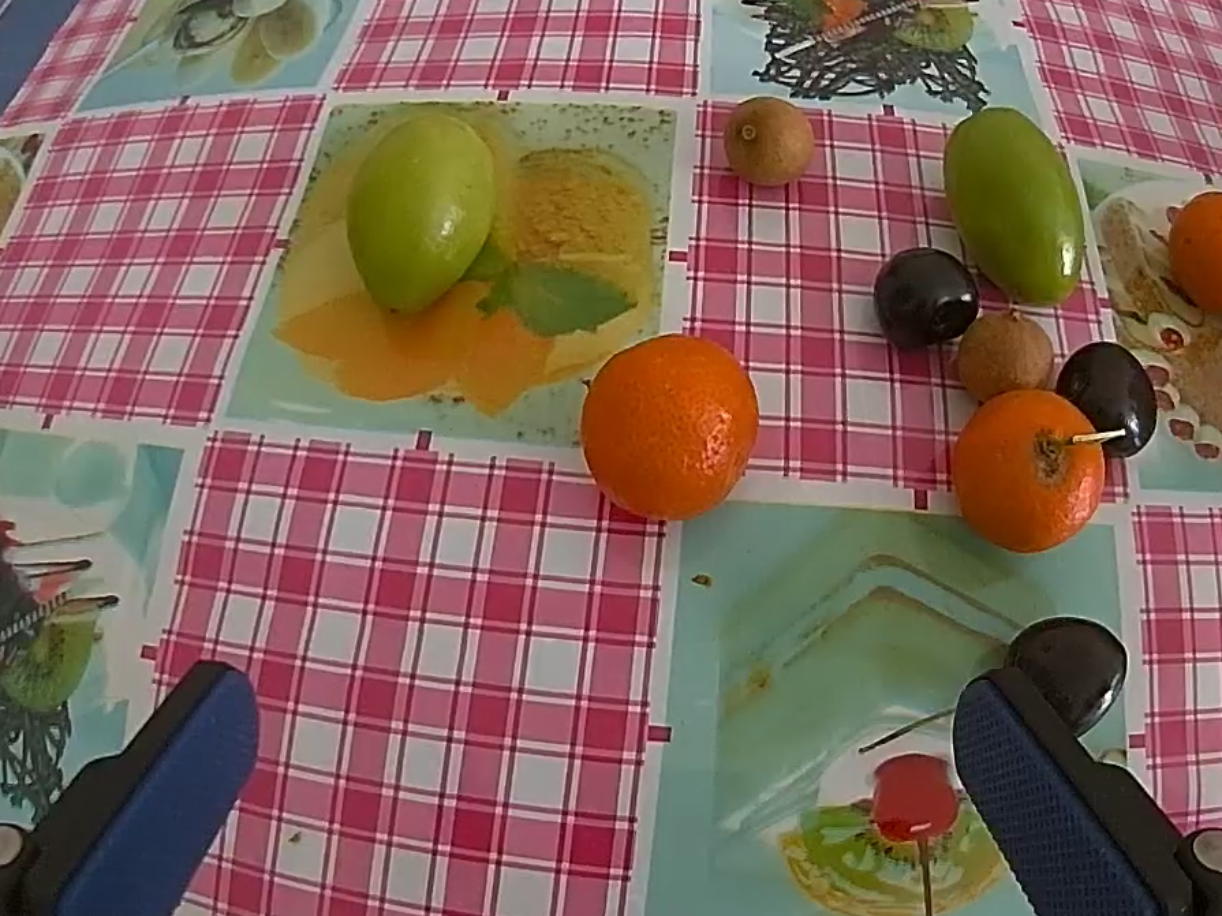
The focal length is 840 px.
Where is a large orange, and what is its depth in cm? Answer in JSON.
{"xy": [669, 426], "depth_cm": 16.6}
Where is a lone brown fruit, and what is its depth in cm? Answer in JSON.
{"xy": [769, 139], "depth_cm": 20.9}
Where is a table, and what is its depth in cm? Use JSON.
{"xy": [434, 635], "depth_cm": 18.2}
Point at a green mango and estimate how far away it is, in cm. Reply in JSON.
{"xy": [421, 210], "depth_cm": 19.6}
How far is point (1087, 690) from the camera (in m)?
0.15
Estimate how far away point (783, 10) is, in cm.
26.1
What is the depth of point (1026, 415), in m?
0.17
